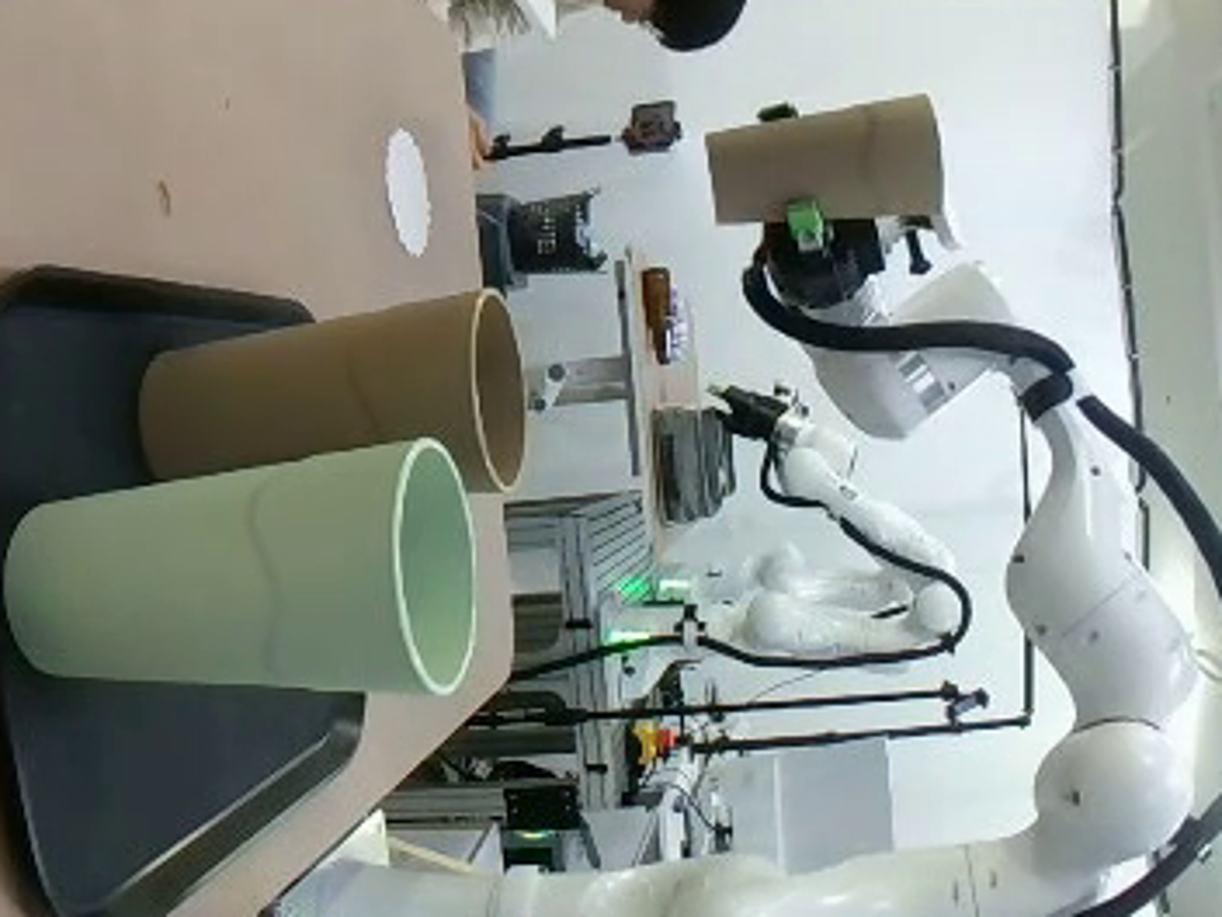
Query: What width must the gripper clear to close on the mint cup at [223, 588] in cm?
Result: 7.3 centimetres
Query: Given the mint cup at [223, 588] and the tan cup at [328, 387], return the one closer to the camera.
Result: the mint cup
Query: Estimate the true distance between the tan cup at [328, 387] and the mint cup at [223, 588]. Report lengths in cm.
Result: 13.3 centimetres
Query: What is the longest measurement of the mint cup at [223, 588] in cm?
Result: 17.7 centimetres
